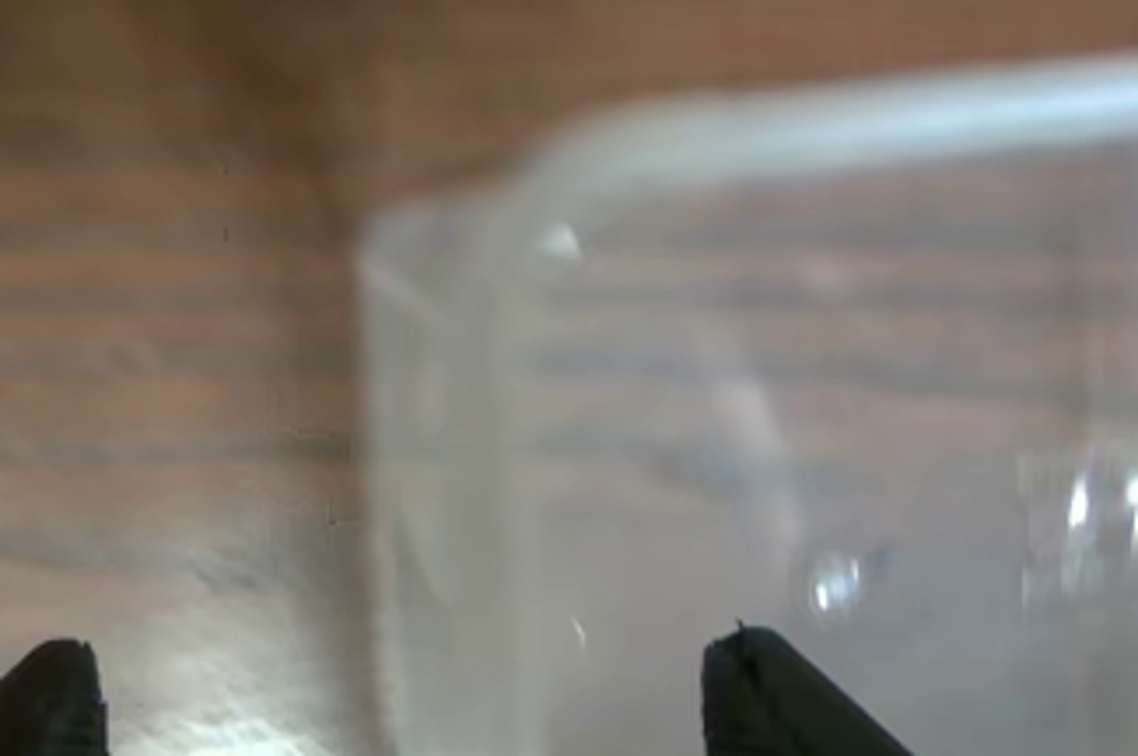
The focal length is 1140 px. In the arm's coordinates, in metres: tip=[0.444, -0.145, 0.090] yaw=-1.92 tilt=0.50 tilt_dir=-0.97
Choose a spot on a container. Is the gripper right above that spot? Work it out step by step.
Container: at (1017, 376)
Going straight down, the gripper lands at: (274, 453)
Offset right in the picture ≈ 0.154 m
Offset up in the picture ≈ 0.008 m
Picture right, in the arm's axes = (cos(yaw), sin(yaw)) = (cos(-1.92), sin(-1.92)) = (-0.342, -0.940)
Picture up, in the arm's axes = (-sin(yaw), cos(yaw)) = (0.940, -0.342)
Move = offset right × picture right + offset up × picture up = 0.154 × (-0.342, -0.940) + 0.008 × (0.940, -0.342) = (-0.045, -0.147) m
Target = tip + move = (0.444, -0.145) + (-0.045, -0.147) = (0.399, -0.292) m
Length of the move = √((-0.045)² + (-0.147)²) = 0.154 m
Lined up (within 0.02 m)? 0.154 ≥ 0.02, so no
